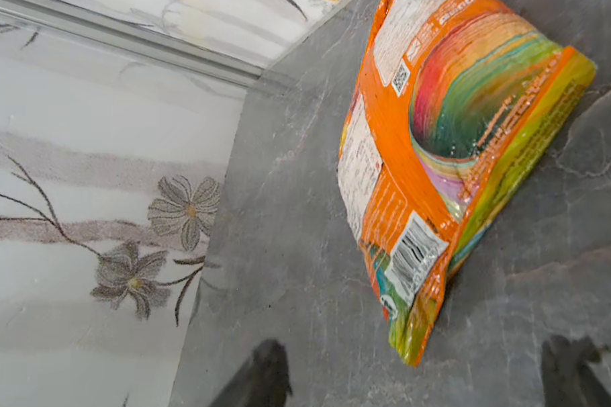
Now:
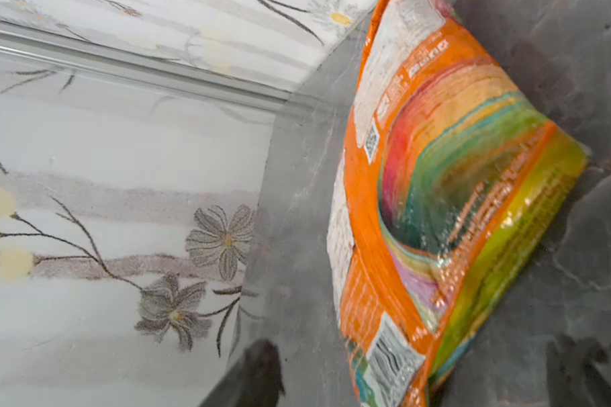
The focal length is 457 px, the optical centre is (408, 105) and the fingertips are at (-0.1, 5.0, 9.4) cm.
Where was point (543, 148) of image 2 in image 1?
[563, 66]
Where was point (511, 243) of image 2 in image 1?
[532, 140]
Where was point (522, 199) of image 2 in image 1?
[542, 106]
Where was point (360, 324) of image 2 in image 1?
[386, 227]
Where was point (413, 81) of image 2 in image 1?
[444, 27]
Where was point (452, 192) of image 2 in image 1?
[483, 106]
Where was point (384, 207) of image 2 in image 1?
[415, 128]
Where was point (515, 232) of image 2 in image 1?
[536, 130]
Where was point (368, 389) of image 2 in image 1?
[389, 283]
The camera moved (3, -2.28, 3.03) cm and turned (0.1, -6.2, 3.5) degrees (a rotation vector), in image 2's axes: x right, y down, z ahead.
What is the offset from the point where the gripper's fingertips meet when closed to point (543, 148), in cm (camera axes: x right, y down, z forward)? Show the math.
Same point in image 1: (563, 66)
Lens distortion: small
With the camera's turn undone = (563, 66) rotated by (-0.1, 6.2, -3.5) degrees = (618, 54)
Disparity in y = 54 − 148 = -94 px
Pixels from centre = 54 − 105 = -51 px
Depth = (focal length × move down − pixels from centre × move ahead) / disparity = (457 × (-2.28) − (-51) × 3.03) / (-94) = (-1041.96 − (-154.53)) / (-94) = -887.43 / (-94) = 9.4 cm
Right of the camera = (x − centre x) × depth / focal length = (543 − 408) × 9.4 / 457 = 2.8 cm
Down from the camera = (y − centre y) × depth / focal length = (148 − 105) × 9.4 / 457 = 0.9 cm
From the fingertips = (right, down, depth) − fingertips = (2.8, 0.9, 9.4) − (-0.1, 5.0, 9.4) = (2.9, -4.1, 0.0) cm
If I closed now, would that point be between the fingertips? no
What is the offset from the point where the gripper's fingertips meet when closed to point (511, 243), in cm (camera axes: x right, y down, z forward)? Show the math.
Same point in image 1: (532, 140)
Lens distortion: small
With the camera's turn undone = (532, 140) rotated by (-0.1, 6.2, -3.5) degrees = (589, 133)
Disparity in y = 133 − 243 = -110 px
Pixels from centre = 133 − 105 = 28 px
Depth = (focal length × move down − pixels from centre × move ahead) / disparity = (457 × (-2.28) − 28 × 3.03) / (-110) = (-1041.96 − 84.84) / (-110) = -1126.8 / (-110) = 10.2 cm
Right of the camera ≈ 2.3 cm
Down from the camera ≈ 2.9 cm
From the fingertips = (right, down, depth) − fingertips = (2.3, 2.9, 10.2) − (-0.1, 5.0, 9.4) = (2.4, -2.1, 0.8) cm
If I closed now, would that point be between the fingertips? no
